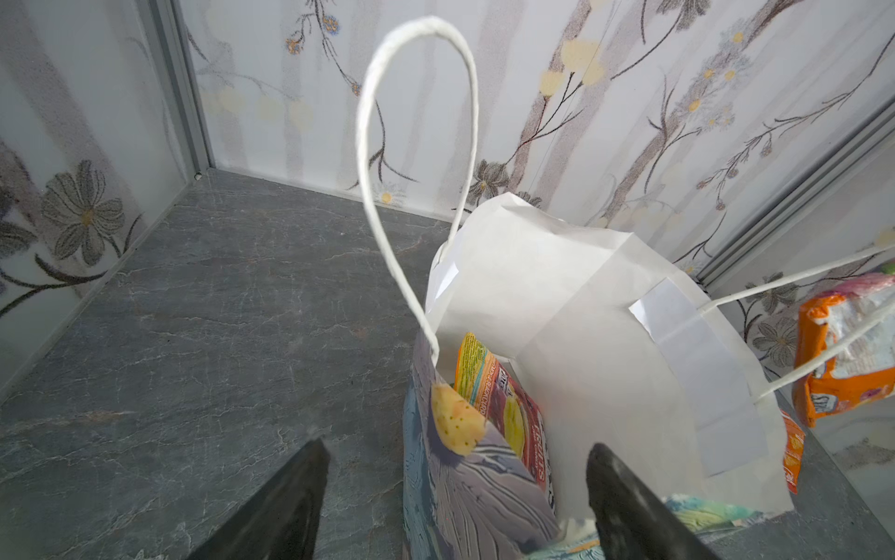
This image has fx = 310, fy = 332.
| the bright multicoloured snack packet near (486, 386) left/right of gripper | right |
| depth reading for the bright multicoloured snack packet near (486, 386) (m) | 0.264 |
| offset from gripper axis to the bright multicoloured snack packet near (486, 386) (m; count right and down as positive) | [0.027, 0.108] |
